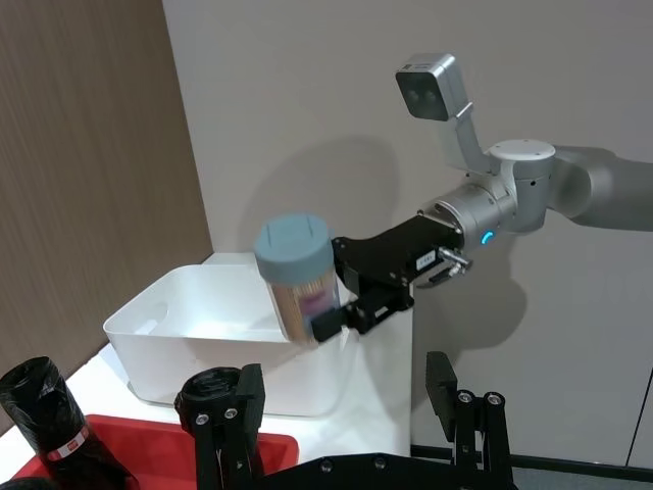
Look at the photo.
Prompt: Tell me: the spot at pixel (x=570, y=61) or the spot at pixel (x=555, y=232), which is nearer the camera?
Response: spot at pixel (x=570, y=61)

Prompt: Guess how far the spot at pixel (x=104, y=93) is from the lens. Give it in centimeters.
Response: 65.9

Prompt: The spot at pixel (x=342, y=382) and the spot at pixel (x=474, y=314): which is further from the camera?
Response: spot at pixel (x=474, y=314)

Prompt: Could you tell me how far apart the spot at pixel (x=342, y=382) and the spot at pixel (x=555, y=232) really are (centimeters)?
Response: 63.6

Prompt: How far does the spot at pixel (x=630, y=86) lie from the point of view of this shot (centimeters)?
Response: 74.7

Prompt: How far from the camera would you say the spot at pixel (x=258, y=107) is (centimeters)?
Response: 86.1

